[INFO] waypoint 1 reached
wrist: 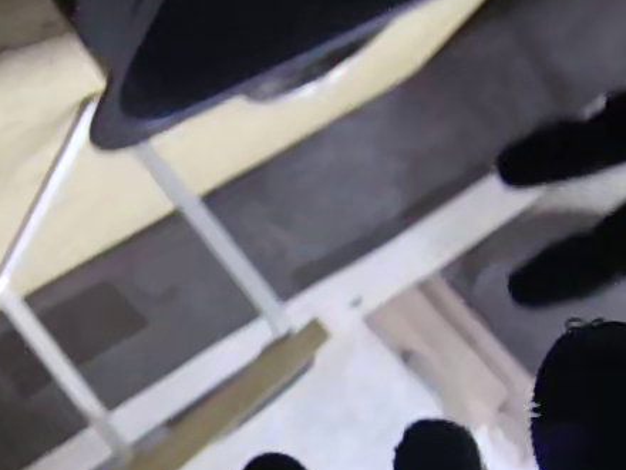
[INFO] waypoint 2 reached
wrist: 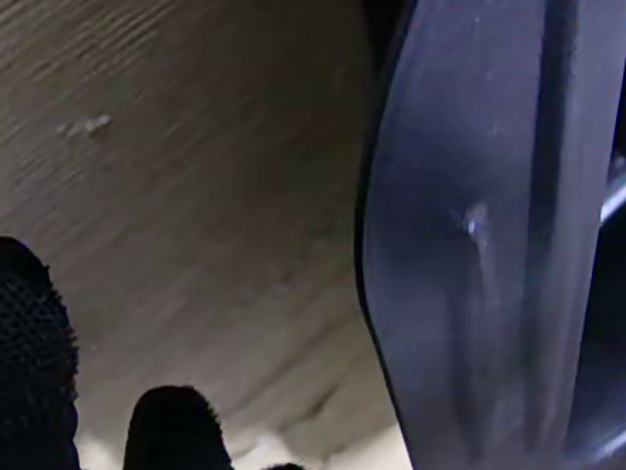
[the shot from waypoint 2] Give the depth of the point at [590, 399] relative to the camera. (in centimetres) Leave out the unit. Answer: 22.2
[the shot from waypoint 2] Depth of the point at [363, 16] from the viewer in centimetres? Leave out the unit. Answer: 14.8
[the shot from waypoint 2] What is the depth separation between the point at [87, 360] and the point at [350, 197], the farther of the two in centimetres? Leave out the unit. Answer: 2.8
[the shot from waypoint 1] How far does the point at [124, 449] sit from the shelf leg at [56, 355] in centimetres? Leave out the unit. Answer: 8.3
